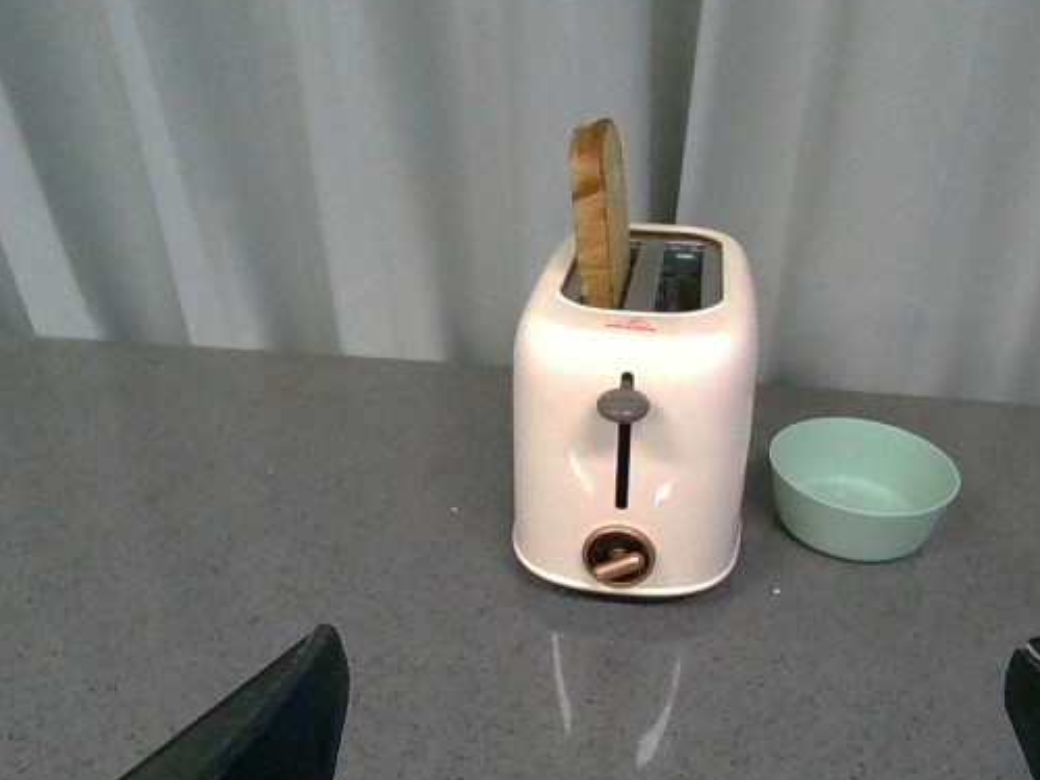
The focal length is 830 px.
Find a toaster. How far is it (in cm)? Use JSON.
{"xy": [635, 392], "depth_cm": 38.9}
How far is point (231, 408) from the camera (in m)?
0.683
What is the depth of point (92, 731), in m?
0.392
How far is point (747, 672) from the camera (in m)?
0.438
